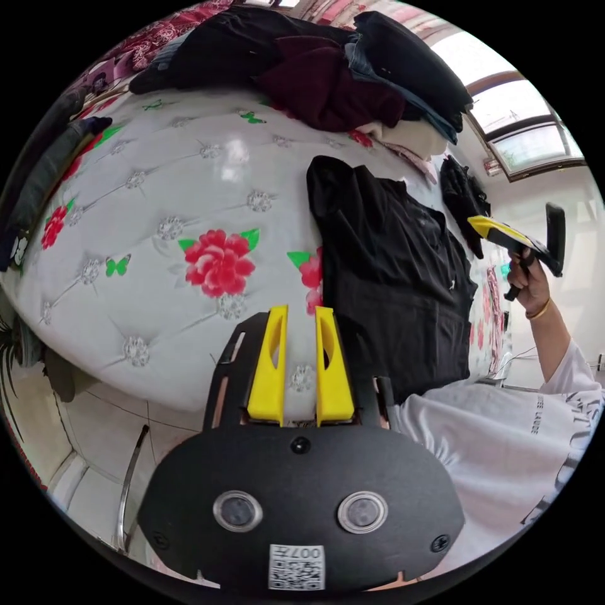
[request] Depth of the surface at (360, 213) from the viewer in centimeters? Answer in JSON.
[reply] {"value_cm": 29.6}
[request] If I'm looking through this camera, how far away is the surface at (421, 379) in centimeters? Answer in JSON.
[reply] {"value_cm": 35.3}
[request] Would you say the surface at (345, 236) sits under 70cm away from the camera? Answer in JSON.
[reply] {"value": true}
[request] i need the depth for the surface at (313, 232)
In centimeters, please. Answer in JSON.
[reply] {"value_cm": 28.4}
